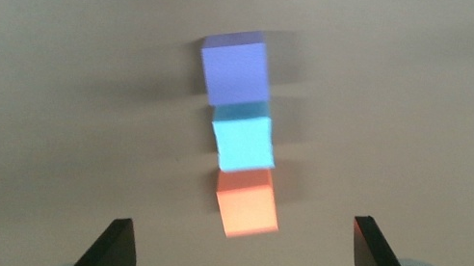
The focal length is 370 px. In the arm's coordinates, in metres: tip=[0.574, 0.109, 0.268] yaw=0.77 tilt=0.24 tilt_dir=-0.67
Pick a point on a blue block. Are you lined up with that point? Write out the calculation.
Blue block: at (235, 56)
Going straight down, the gripper lands at: (248, 71)
Gap right in the picture ≈ -0.012 m
Gap up in the picture ≈ 0.016 m
Picture right, in the arm's axes = (cos(yaw), sin(yaw)) = (cos(0.77), sin(0.77)) = (0.718, 0.696)
Picture up, in the arm's axes = (-sin(yaw), cos(yaw)) = (-0.696, 0.718)
Move = gap right * picture right + gap up * picture up = -0.012 * (0.718, 0.696) + 0.016 * (-0.696, 0.718) = (-0.020, 0.003) m
Target = tip + move = (0.574, 0.109) + (-0.020, 0.003) = (0.554, 0.112) m
Length of the move = sqrt((-0.020)^2 + 0.003^2) = 0.02022 m
Lined up (within 0.02 m)? 0.02022 >= 0.02, so no
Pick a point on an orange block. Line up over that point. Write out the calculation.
Orange block: at (246, 200)
Going straight down, the gripper lands at: (248, 71)
Gap right in the picture ≈ -0.007 m
Gap up in the picture ≈ -0.159 m
Picture right, in the arm's axes = (cos(yaw), sin(yaw)) = (cos(0.77), sin(0.77)) = (0.718, 0.696)
Picture up, in the arm's axes = (-sin(yaw), cos(yaw)) = (-0.696, 0.718)
Move = gap right * picture right + gap up * picture up = -0.007 * (0.718, 0.696) + (-0.159) * (-0.696, 0.718) = (0.106, -0.119) m
Target = tip + move = (0.574, 0.109) + (0.106, -0.119) = (0.680, -0.010) m
Length of the move = sqrt(0.106^2 + (-0.119)^2) = 0.159 m
Lined up before the move (within 0.02 m)? 0.159 >= 0.02, so no
